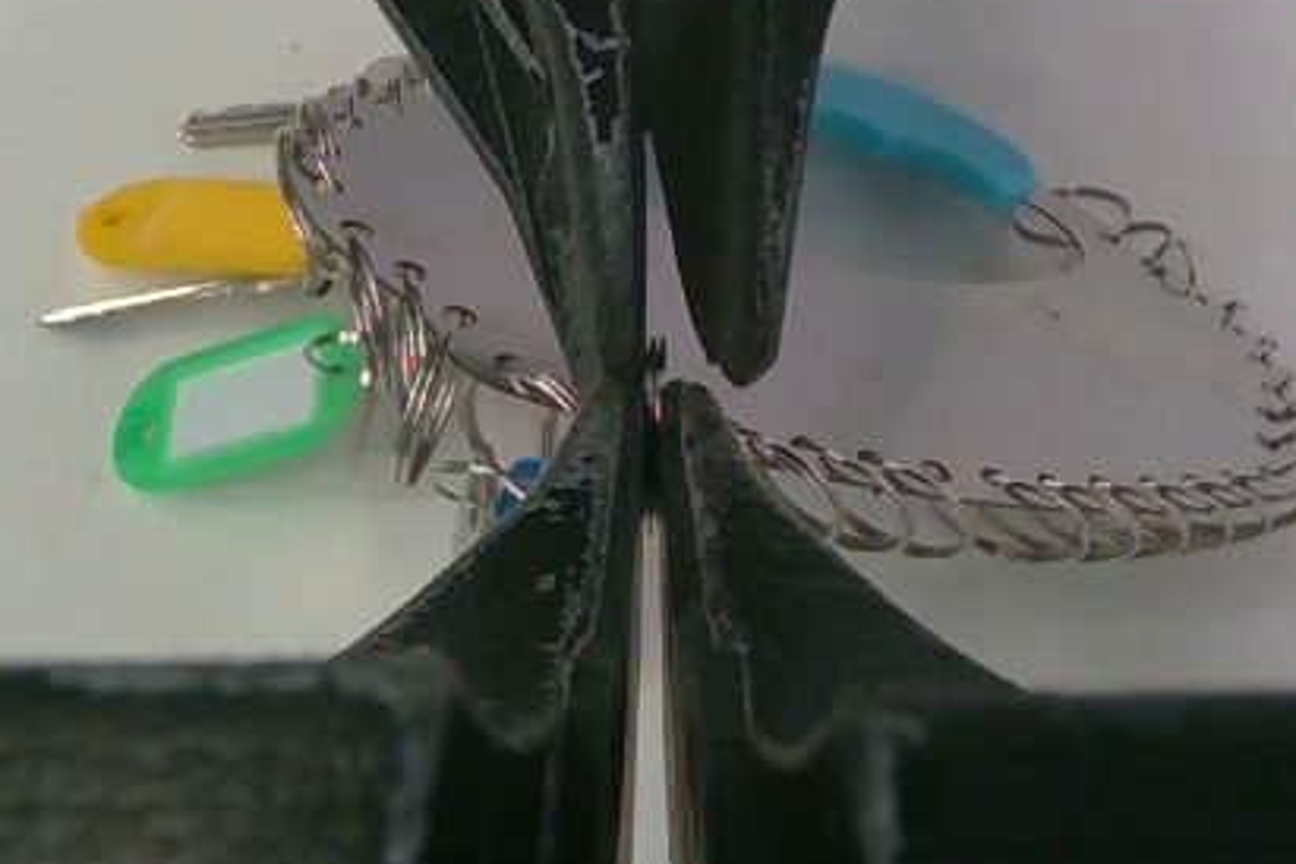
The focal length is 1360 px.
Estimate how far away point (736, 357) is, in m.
0.154
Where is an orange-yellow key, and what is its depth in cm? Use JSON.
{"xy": [206, 225], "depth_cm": 22.6}
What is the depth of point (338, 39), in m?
0.255
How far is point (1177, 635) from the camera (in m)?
0.246
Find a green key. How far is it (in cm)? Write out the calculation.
Location: (241, 405)
Edge pixels: (218, 345), (259, 468)
Apparent size = sqrt((259 - 218)^2 + (468 - 345)^2) = 130 px
Actual size: about 2.1 cm
Distance from the camera = focal length * actual size / apparent size = 1360 * 2.1 / 130 = 22.0 cm
